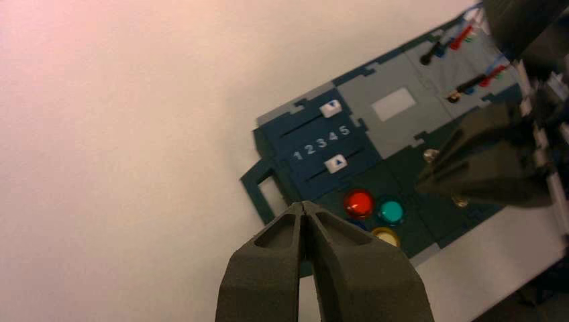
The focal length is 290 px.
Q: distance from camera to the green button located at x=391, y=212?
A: The green button located at x=391, y=212 sits 30.6 centimetres from the camera.
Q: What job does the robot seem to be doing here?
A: It seems to be reaching toward a board of buttons, sliders and plugs, perhaps to operate one of them.
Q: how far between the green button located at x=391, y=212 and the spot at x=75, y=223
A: The straight-line distance between the green button located at x=391, y=212 and the spot at x=75, y=223 is 37.2 centimetres.
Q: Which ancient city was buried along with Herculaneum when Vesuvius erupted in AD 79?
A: Pompeii
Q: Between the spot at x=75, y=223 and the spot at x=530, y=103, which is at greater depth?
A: Depth comparison of the spot at x=75, y=223 and the spot at x=530, y=103: the farther is the spot at x=75, y=223.
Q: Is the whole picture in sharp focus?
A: No, it's a bit soft and blurry.
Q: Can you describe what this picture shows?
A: A dark gripper points toward a grey and dark panel with colourful round buttons, numbered sliders and red and black plugs on a pale surface, with a blurry dark shape at the right.
